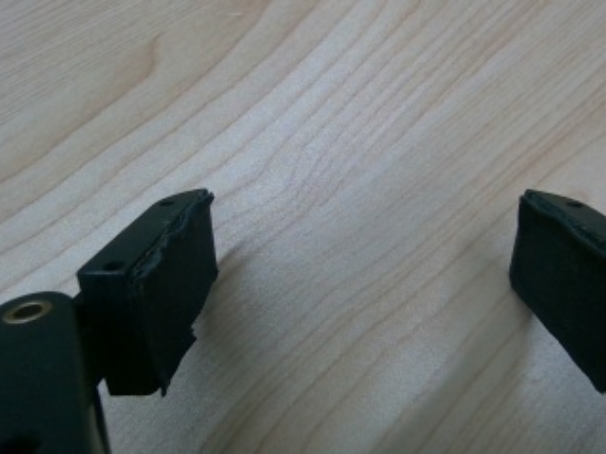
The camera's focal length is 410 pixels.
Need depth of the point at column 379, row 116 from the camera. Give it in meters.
Around 0.123 m.
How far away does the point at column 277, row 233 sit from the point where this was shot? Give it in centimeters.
10.9 cm.
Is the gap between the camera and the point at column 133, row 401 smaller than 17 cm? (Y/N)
Y
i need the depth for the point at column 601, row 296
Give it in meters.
Depth: 0.064 m.
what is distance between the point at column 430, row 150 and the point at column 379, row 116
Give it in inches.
approx 0.7 in
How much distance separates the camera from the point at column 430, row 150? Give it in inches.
It's about 4.6 in away.
